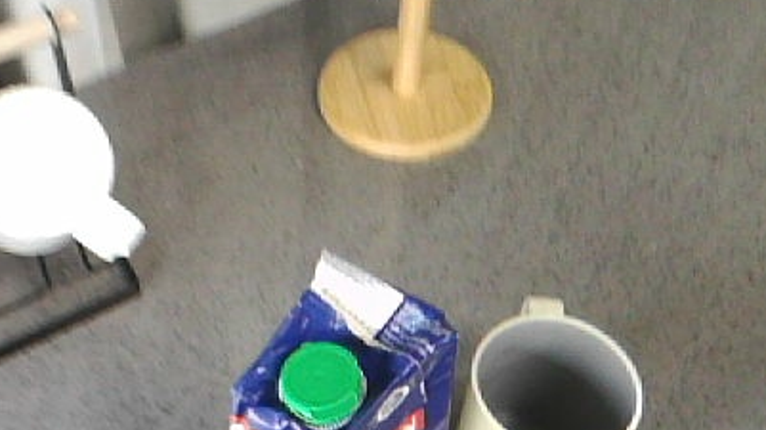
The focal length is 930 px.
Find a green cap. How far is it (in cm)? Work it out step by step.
Position in the image: (323, 387)
Edges: (292, 353), (353, 414)
Size in pixels = √((353 - 292)² + (414 - 353)²) = 86 px
Physical size ≈ 3.3 cm
Distance = focal length × physical size / size in pixels = 930 × 3.3 / 86 = 35.7 cm
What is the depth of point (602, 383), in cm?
48.8
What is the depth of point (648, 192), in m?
0.66
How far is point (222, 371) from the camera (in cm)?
59.3
